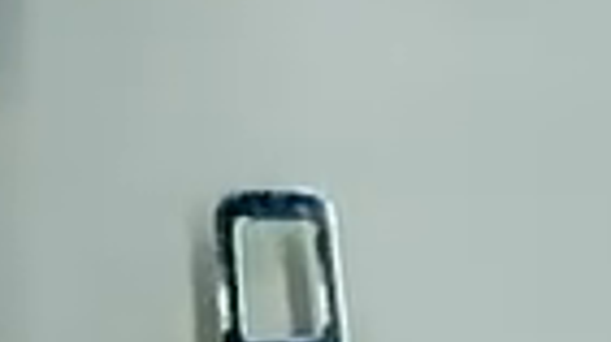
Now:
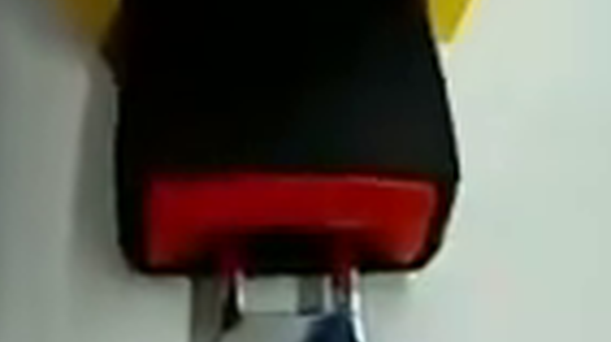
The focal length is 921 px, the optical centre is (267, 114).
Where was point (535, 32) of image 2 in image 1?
out of view
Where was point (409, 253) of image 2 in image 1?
out of view
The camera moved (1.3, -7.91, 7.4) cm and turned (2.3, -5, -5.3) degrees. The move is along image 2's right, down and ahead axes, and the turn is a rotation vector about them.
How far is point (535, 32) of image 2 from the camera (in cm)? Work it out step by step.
Same point in image 1: out of view, so can't triangulate
Estimated depth ≈ 19.1 cm
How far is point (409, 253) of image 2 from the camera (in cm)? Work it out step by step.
Same point in image 1: out of view, so can't triangulate
Estimated depth ≈ 15.0 cm
